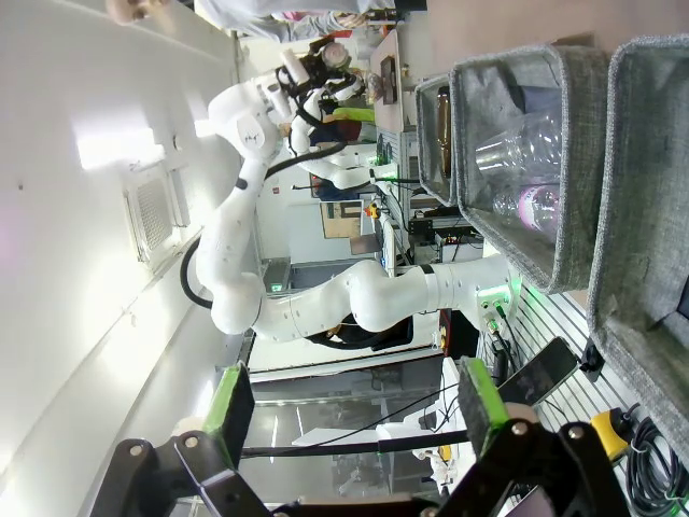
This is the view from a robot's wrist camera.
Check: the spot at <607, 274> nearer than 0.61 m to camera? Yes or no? yes
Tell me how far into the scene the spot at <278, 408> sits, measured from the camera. about 3.45 m
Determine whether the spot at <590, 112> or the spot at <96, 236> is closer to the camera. the spot at <590, 112>
